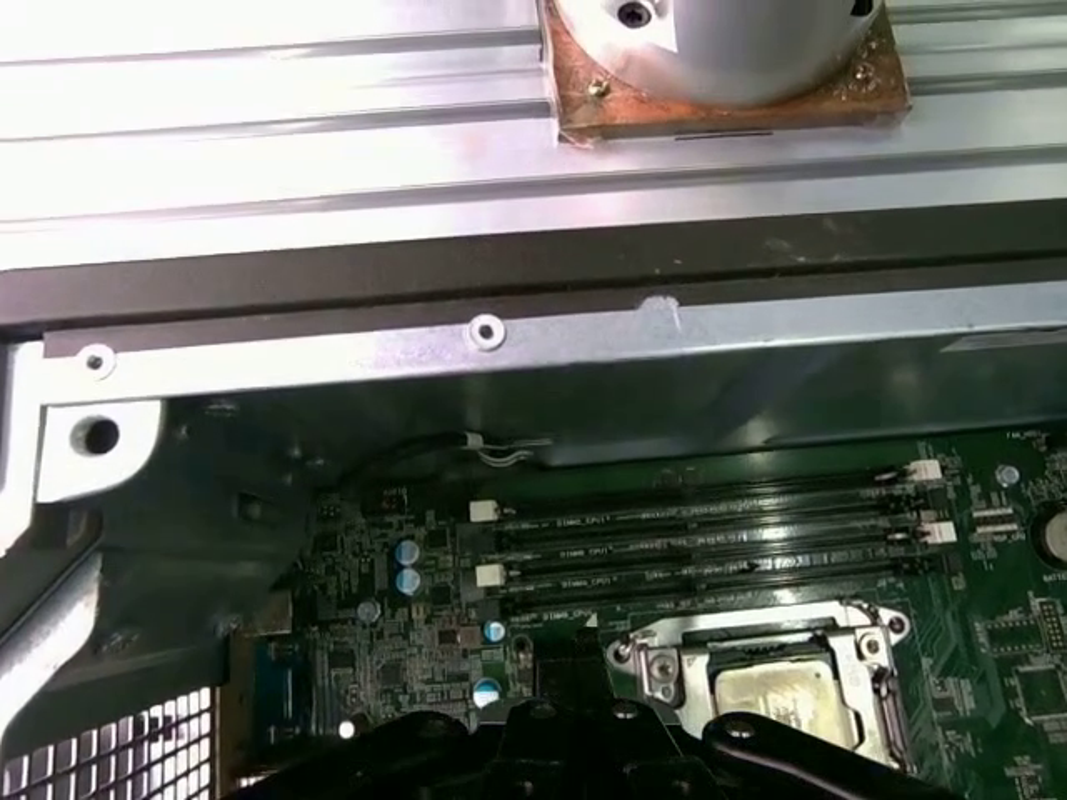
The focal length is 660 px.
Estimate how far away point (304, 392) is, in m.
0.088
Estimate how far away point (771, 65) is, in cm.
26.4
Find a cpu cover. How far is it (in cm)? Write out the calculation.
Position in the image: (749, 635)
Endpoints: (610, 643), (897, 687)
Size in pixels = √((897 − 610)² + (687 − 643)²) = 290 px
Real size ≈ 9.3 cm
Depth = focal length × real size / size in pixels = 660 × 9.3 / 290 = 21.2 cm
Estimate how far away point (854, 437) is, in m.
0.228
